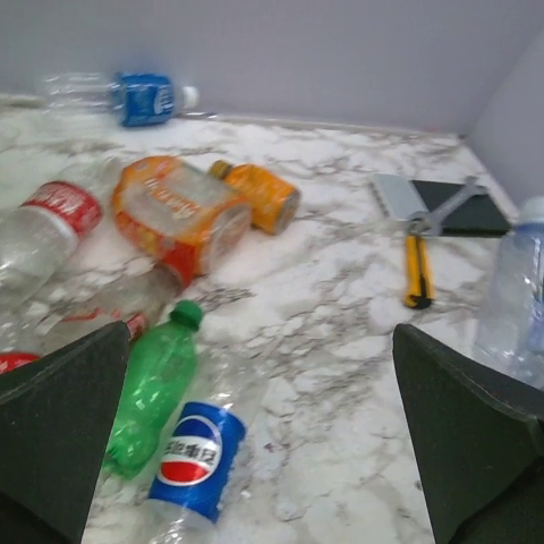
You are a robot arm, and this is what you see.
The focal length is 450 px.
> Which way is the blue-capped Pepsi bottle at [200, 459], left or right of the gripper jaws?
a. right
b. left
b
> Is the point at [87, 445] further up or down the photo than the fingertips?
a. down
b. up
a
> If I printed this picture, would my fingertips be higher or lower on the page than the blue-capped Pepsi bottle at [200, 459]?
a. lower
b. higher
b
